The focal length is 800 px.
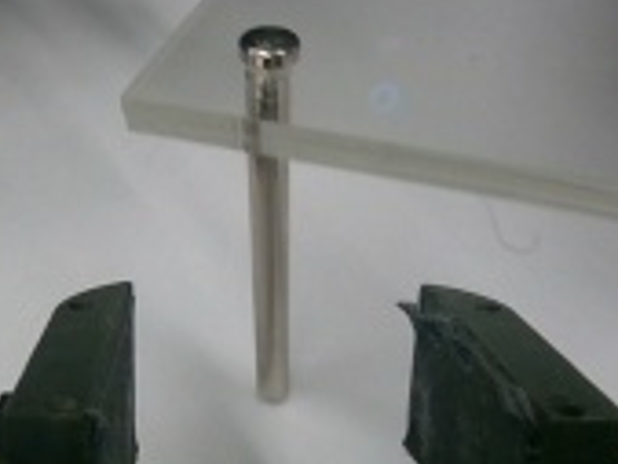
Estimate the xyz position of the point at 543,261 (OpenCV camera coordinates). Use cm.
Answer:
(4.7, 0.6, 17.0)

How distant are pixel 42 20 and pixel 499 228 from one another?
14.0cm

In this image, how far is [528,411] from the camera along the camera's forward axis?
0.238 feet

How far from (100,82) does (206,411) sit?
102 mm

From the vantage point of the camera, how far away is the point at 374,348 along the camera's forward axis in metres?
0.155

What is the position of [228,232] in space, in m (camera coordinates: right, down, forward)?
(-0.018, 0.000, 0.174)

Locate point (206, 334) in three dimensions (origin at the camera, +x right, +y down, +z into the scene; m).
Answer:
(-0.021, 0.021, 0.157)

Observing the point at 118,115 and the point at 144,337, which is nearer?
the point at 144,337

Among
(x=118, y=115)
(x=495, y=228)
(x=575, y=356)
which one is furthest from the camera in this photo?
(x=118, y=115)

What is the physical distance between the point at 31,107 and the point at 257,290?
0.103 metres

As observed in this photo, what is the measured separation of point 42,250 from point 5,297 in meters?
0.014

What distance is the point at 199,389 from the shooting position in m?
0.149

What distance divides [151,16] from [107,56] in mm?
20

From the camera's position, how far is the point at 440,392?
9.2 cm

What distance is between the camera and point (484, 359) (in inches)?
3.21

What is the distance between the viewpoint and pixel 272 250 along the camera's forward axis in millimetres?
125

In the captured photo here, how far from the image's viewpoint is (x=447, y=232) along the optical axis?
174 millimetres

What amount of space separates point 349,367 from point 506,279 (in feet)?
0.125

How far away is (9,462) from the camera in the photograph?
66mm

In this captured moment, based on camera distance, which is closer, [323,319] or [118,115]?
[323,319]

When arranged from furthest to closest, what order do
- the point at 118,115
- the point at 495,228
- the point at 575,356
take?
1. the point at 118,115
2. the point at 495,228
3. the point at 575,356

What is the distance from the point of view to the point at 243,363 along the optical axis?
153 millimetres
